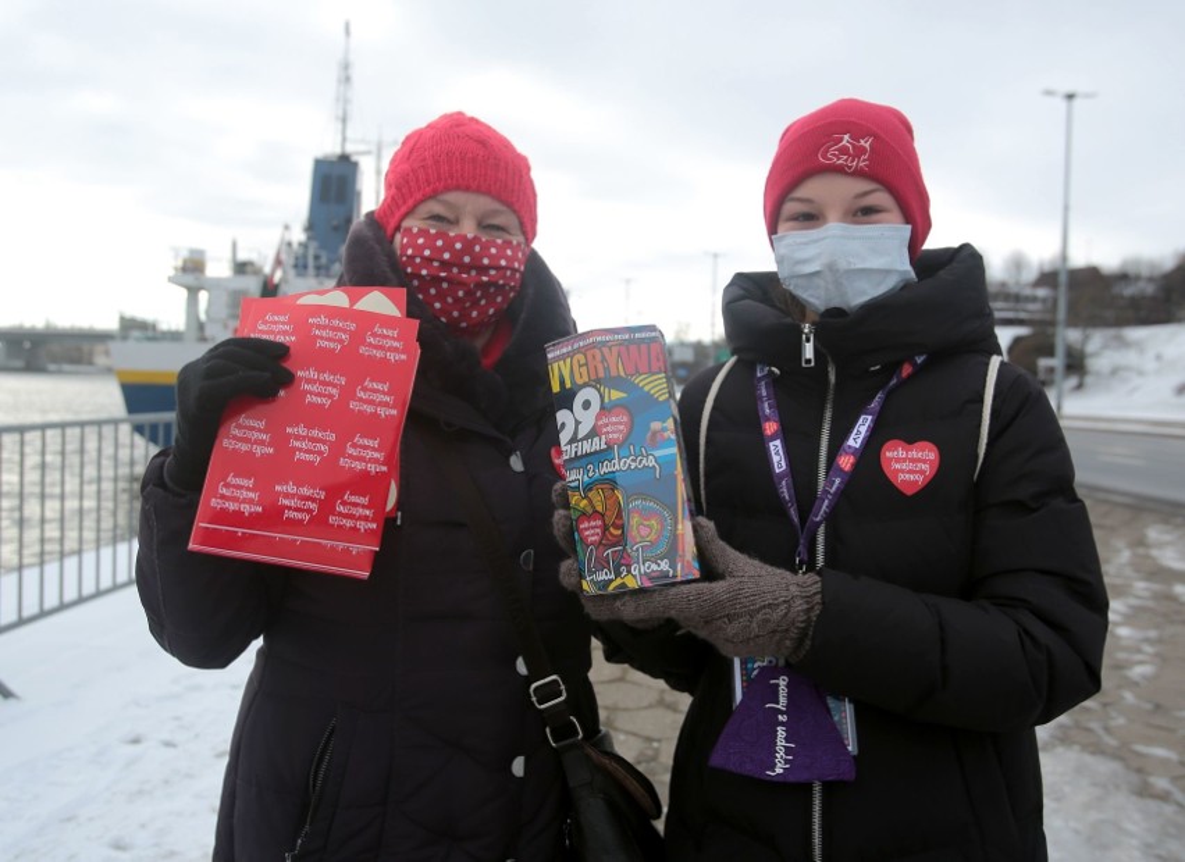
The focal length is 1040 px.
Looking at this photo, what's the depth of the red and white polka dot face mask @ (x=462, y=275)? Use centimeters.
119.6cm

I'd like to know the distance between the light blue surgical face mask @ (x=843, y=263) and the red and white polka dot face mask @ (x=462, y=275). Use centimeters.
42.6cm

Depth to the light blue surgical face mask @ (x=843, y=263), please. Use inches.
42.6in

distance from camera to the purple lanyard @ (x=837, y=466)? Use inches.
38.7in

